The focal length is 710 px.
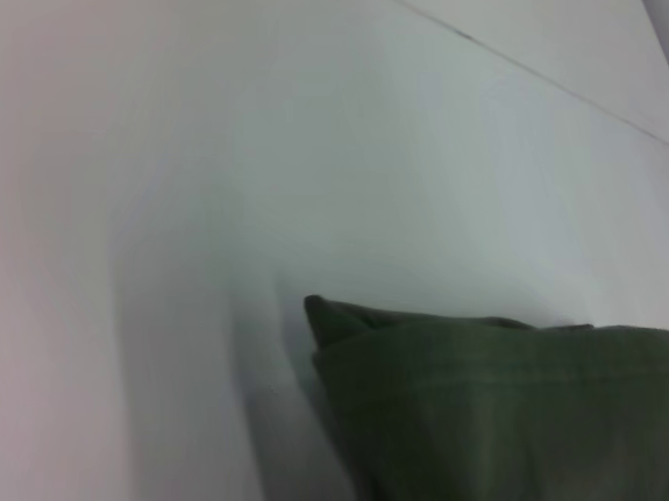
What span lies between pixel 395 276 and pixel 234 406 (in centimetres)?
10.5

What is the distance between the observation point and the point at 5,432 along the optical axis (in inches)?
6.55

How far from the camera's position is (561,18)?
23.71 inches

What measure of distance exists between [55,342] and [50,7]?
0.110 meters

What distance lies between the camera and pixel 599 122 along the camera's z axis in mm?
568

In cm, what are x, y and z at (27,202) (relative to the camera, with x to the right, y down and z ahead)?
(-8.3, -1.3, 19.3)

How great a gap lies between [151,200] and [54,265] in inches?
1.61

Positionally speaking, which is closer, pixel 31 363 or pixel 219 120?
pixel 31 363

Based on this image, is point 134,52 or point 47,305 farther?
point 134,52

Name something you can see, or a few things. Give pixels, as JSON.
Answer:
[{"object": "shirt", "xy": [505, 413]}]

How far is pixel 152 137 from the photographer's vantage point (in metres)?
0.232

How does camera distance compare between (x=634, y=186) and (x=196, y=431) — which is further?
(x=634, y=186)

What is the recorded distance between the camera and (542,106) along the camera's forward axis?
1.617 ft

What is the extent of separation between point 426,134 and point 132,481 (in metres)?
0.237

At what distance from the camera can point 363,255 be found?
28.6 cm

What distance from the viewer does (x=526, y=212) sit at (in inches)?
16.21

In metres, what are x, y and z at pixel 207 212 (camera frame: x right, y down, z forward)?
(-0.042, -0.013, 0.236)

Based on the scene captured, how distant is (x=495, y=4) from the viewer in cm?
50.3
